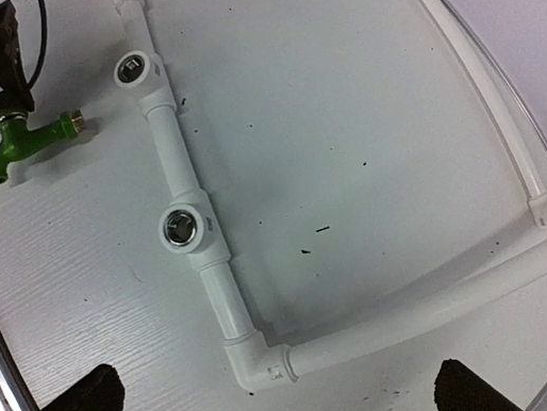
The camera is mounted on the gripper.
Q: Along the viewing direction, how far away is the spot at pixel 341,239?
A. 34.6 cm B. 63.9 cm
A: A.
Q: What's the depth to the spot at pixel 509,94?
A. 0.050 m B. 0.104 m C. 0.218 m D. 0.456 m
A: D.
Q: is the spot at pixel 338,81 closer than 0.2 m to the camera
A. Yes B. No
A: B.
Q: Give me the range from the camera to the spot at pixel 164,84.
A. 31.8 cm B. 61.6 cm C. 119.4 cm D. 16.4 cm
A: A.
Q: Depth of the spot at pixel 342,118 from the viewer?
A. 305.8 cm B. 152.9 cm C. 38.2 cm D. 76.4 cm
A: C.
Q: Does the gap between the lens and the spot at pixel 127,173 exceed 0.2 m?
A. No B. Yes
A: B.
